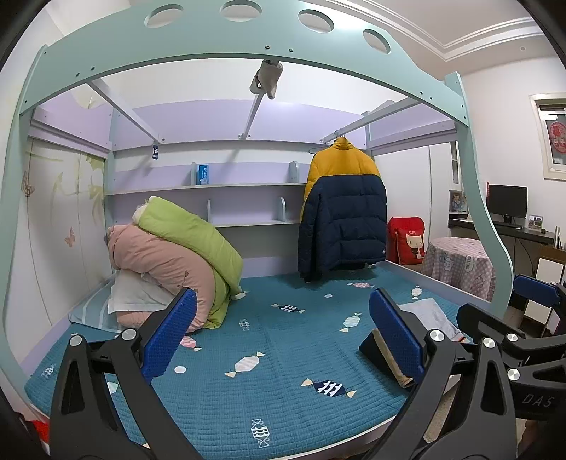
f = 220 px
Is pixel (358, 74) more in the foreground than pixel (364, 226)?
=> yes
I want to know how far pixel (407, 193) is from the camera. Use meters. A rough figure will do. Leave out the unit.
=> 1.9
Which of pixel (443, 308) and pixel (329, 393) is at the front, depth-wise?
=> pixel (329, 393)
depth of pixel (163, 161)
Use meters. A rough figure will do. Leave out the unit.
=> 1.2
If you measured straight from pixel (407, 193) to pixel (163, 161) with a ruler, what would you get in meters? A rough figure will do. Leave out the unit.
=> 2.1
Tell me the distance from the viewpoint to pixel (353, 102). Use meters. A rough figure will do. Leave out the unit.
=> 1.6
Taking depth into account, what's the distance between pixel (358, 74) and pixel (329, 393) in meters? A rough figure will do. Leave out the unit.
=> 1.0
